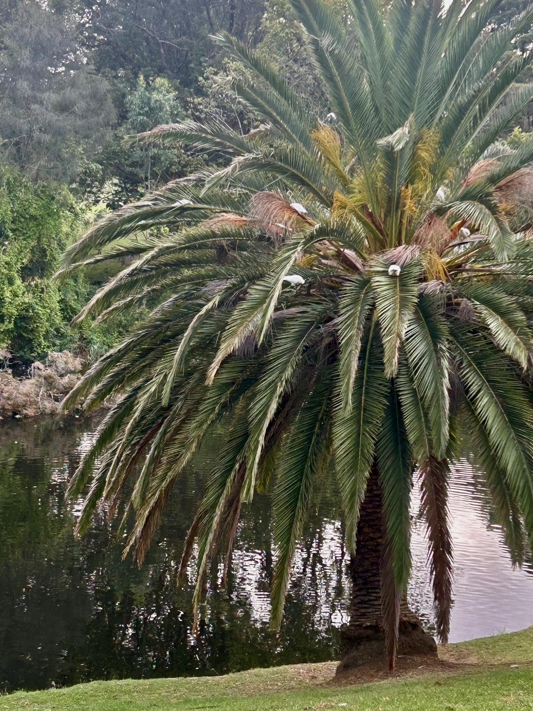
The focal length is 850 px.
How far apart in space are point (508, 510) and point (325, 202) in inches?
162

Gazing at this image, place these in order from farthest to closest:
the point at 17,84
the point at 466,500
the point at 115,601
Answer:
the point at 17,84, the point at 466,500, the point at 115,601

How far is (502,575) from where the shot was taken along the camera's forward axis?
1739 centimetres

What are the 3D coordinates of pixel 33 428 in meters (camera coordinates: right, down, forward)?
(-9.40, 2.96, 34.69)

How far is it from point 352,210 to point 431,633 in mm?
8109

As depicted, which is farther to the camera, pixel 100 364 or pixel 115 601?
pixel 115 601

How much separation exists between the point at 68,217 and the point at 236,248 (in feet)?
107

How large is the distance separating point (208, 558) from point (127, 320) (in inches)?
1251

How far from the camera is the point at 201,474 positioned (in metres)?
26.5

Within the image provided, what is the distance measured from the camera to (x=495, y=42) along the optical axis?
9.50 metres

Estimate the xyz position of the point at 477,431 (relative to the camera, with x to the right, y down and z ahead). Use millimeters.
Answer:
(2254, 814, 9024)

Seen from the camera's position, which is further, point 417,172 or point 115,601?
point 115,601

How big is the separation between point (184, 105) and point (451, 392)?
42553mm

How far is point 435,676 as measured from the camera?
956cm

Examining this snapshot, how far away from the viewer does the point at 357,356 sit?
7.92 metres

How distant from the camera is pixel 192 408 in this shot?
10.0 metres

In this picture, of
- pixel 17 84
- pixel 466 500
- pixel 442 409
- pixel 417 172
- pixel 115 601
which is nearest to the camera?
pixel 442 409

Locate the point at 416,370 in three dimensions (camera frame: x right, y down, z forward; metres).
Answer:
(1.53, 0.15, 8.65)

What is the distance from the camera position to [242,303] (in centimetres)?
869

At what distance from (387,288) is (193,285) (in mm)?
3168

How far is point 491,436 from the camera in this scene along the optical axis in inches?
323

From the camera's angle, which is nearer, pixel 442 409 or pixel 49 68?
pixel 442 409

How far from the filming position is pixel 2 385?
3493 cm
